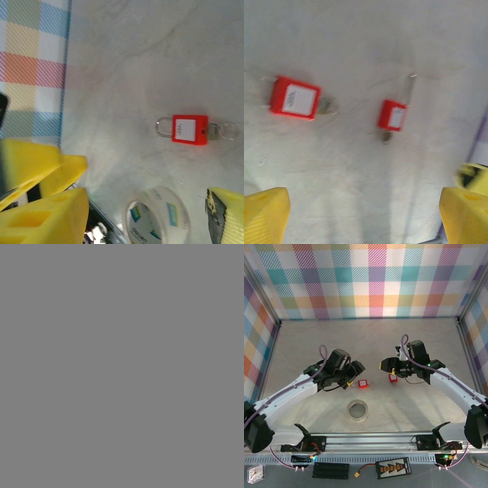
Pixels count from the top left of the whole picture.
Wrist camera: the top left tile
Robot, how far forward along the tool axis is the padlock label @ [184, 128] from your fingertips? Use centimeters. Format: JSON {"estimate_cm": 16.8}
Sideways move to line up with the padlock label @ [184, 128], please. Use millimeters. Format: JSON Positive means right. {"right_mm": 53}
